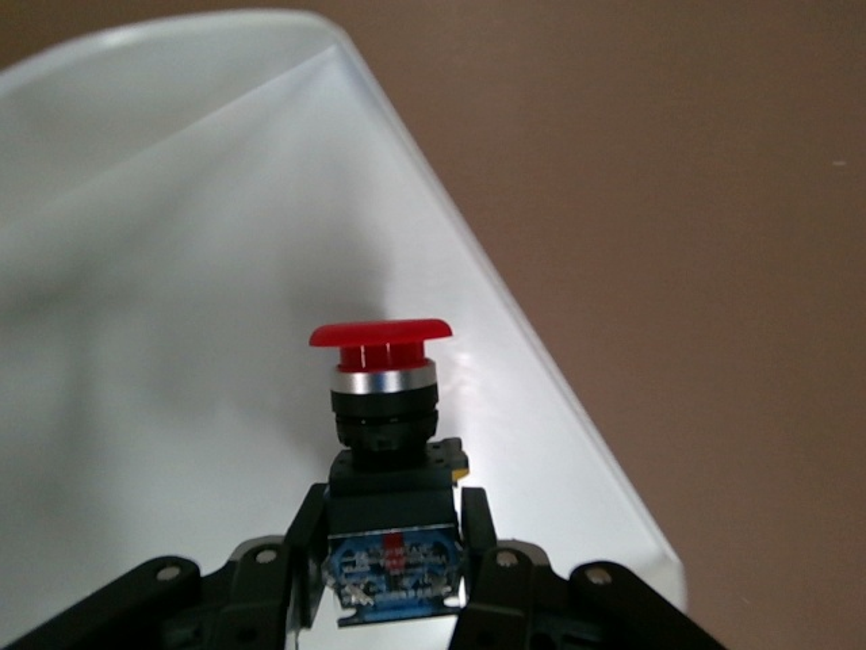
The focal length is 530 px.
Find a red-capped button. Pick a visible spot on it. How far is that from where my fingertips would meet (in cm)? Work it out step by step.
Where the fingertips would meet: pixel (401, 517), depth ≈ 16.4 cm
Red-capped button: pixel (371, 345), depth ≈ 13.8 cm
Forward = object depth - fingertip depth = 13.8 - 16.4 = -2.6 cm
Right of the fingertips ≈ -0.6 cm
Down from the fingertips ≈ -5.5 cm
Straight-line distance = sqrt(forward^2 + right^2 + down^2) = sqrt((-2.6)^2 + (-0.6)^2 + (-5.5)^2) = 6.1 cm
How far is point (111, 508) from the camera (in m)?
0.192
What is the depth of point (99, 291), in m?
0.193
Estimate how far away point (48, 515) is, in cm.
19.0
